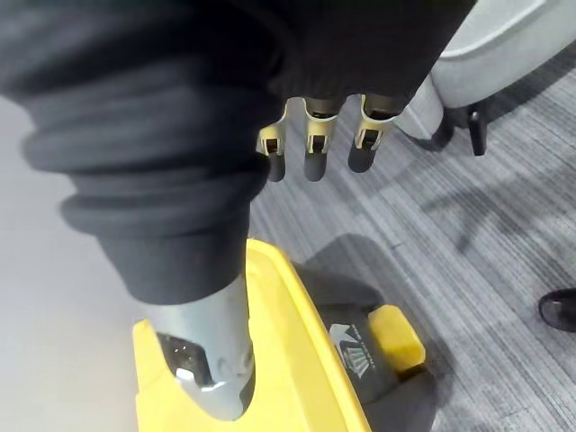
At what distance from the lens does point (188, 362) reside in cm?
6.4

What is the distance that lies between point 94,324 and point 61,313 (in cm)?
4.9

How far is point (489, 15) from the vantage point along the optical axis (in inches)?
10.07

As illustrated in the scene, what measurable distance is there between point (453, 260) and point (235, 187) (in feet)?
1.979

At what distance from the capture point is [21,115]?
59.6 centimetres

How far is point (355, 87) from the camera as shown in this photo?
0.079m

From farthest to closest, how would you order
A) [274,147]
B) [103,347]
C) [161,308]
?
[103,347] → [274,147] → [161,308]

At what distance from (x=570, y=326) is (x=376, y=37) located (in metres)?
0.584

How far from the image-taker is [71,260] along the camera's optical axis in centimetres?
47.3

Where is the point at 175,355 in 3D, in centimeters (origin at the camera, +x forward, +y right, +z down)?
(6.3, -2.4, 3.0)

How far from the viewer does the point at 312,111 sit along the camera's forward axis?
13.0 cm

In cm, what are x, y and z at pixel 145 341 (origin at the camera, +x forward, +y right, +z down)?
(41.2, -20.3, 17.5)

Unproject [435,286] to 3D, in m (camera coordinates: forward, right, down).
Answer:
(0.544, 0.312, 0.122)

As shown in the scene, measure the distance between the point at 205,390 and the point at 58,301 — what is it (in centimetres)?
48.5

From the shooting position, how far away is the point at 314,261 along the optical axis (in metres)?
0.729

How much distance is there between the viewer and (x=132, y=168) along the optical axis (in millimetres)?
44

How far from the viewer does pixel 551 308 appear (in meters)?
0.426

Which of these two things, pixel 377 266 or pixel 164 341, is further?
pixel 377 266

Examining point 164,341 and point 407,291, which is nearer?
point 164,341

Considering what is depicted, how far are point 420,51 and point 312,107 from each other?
61 millimetres

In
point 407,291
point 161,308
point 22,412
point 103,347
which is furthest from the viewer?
point 407,291

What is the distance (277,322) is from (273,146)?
179mm

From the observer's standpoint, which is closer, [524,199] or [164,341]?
[164,341]
